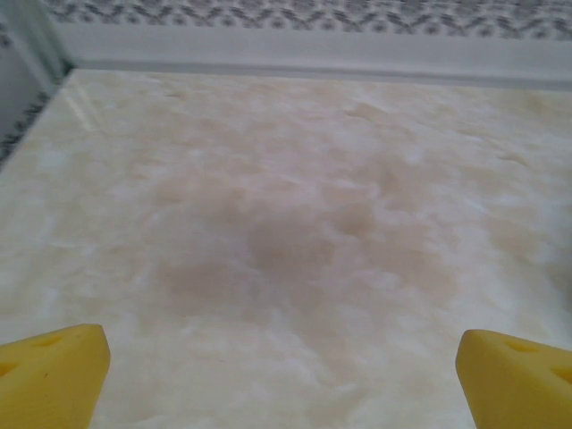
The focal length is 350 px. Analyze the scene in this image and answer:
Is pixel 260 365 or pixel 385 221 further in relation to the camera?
pixel 385 221

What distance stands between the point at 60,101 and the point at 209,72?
179mm

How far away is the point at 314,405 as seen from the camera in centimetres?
22.8

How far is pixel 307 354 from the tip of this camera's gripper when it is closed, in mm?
165

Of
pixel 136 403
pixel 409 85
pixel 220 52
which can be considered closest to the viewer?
pixel 136 403

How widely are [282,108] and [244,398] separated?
0.29m

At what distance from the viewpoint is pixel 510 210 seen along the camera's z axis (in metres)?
0.31

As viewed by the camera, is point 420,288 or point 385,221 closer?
point 420,288

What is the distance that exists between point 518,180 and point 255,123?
265 mm

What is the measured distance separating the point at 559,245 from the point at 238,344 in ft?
0.90

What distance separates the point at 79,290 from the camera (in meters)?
0.28

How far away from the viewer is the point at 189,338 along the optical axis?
0.25 m

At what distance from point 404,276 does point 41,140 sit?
389mm

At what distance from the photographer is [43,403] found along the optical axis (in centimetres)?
7.0

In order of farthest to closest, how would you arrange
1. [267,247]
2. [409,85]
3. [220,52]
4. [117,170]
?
[220,52] > [409,85] > [117,170] > [267,247]

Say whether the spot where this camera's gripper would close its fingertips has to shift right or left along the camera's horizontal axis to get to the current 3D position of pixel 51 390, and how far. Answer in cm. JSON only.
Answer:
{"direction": "left", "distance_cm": 4.9}

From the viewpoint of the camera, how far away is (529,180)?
1.076ft

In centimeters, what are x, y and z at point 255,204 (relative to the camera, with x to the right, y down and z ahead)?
(-2.3, -1.2, 32.0)

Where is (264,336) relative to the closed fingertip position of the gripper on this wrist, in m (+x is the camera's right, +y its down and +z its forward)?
(-0.012, 0.052, 0.160)

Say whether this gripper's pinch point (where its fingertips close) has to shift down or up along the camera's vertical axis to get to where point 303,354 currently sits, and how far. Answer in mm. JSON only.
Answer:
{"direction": "down", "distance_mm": 62}

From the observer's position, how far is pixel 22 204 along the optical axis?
1.069 feet

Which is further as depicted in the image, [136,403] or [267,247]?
[267,247]

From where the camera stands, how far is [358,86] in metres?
0.41

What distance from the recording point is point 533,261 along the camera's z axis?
28.1cm

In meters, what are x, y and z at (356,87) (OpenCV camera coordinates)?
(0.089, -0.153, 0.411)

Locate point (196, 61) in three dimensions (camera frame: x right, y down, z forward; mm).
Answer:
(-111, -206, 461)

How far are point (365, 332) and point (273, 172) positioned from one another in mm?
167
